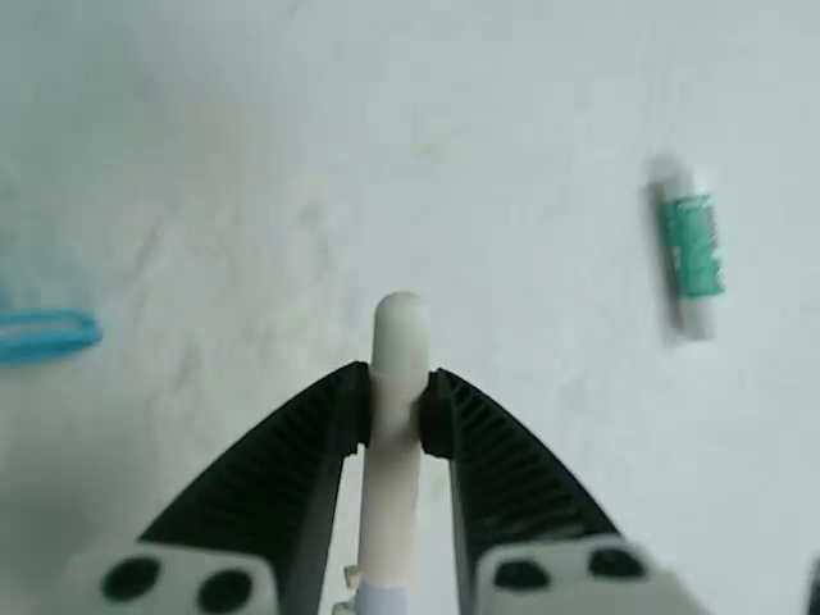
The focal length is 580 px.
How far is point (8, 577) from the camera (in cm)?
25.8
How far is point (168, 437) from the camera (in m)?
0.264
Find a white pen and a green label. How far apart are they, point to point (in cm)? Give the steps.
White pen: at (397, 323), depth: about 12.9 cm
Green label: at (688, 246), depth: about 27.6 cm
Offset across the image: about 13.6 cm
Depth offset = 27.6 - 12.9 = 14.7 cm
Distance = sqrt(offset across the image^2 + depth offset^2) = sqrt(13.6^2 + 14.7^2) = 20.0 cm
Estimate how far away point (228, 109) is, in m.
0.259
